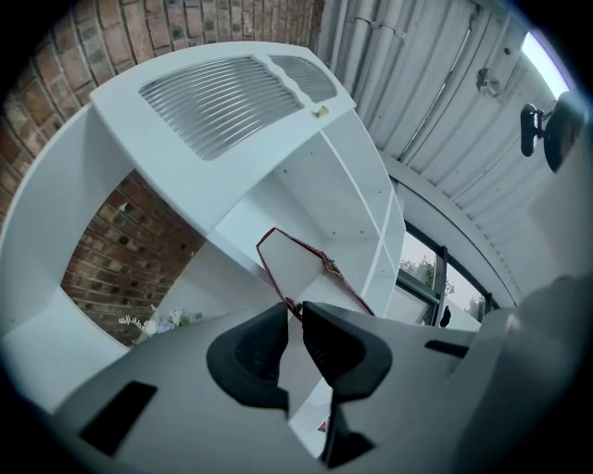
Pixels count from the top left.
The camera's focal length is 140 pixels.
shallower of the spot at (360, 205) and the spot at (377, 188): the spot at (360, 205)
shallower of the spot at (375, 256) and the spot at (422, 198): the spot at (375, 256)
shallower of the spot at (238, 191) and the spot at (263, 180): the spot at (238, 191)
the spot at (356, 276) distance from lens: 41.8 centimetres
spatial distance the spot at (356, 276) to the spot at (377, 188): 46.8 centimetres
